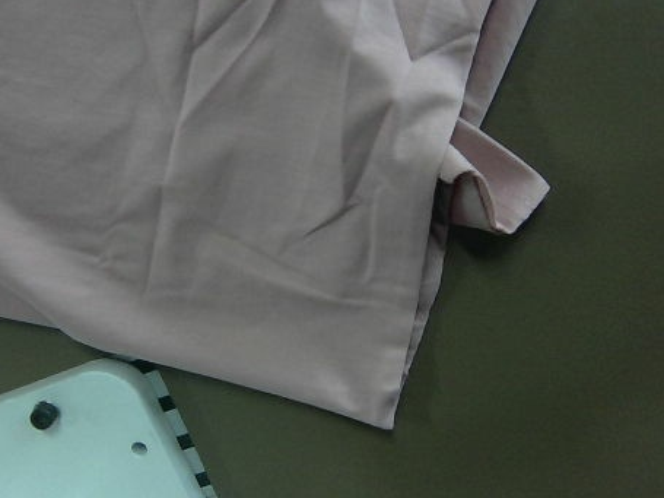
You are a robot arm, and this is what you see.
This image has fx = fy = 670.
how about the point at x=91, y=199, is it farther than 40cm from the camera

No.

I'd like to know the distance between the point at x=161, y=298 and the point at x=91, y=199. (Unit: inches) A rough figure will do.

My estimate is 2in.

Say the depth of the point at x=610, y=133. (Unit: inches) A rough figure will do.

The point at x=610, y=133 sits about 10in away.

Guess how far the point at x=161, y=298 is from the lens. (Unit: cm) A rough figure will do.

Somewhere near 28cm.

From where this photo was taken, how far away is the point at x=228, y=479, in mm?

About 300mm.

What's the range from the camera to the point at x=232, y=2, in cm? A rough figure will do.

It's 25cm away.

